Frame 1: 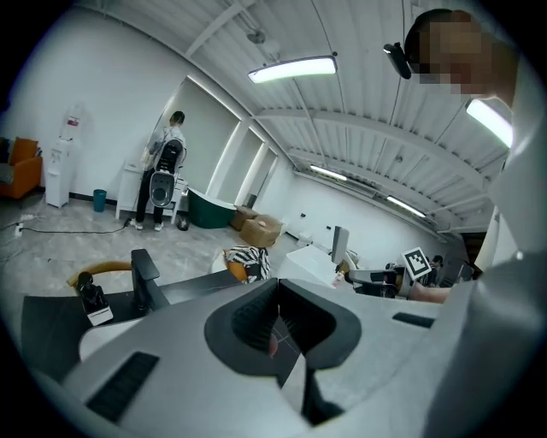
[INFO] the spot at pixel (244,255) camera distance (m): 1.35
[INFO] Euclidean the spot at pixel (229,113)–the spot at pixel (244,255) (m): 2.93
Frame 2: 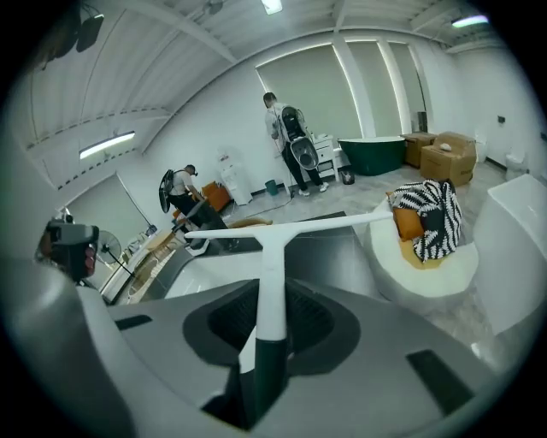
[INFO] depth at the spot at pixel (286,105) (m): 1.33
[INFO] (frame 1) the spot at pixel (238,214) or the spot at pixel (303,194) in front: spot at pixel (238,214)
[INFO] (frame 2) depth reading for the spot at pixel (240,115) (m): 2.08
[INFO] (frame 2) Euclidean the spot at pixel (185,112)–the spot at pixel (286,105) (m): 2.37
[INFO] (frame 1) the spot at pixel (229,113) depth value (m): 2.31
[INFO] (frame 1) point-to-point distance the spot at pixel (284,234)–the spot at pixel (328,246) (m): 1.65
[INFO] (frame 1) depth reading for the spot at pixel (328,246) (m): 4.25
